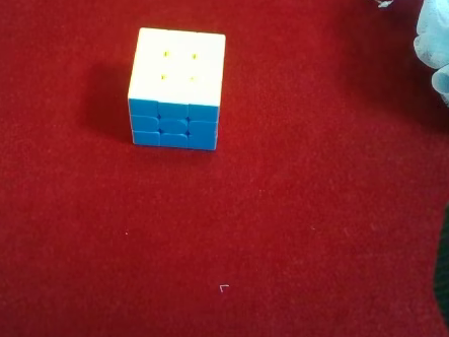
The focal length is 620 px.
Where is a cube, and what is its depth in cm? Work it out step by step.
Pixel: (175, 82)
Edge pixels: (170, 146), (180, 32)
Size in the image = sqrt((180 - 170)^2 + (146 - 32)^2) = 114 px
Real size: about 7.5 cm
Depth = focal length * real size / size in the image = 620 * 7.5 / 114 = 40.8 cm
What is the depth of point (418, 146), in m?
0.414
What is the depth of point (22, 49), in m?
0.457
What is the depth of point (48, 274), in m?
0.364
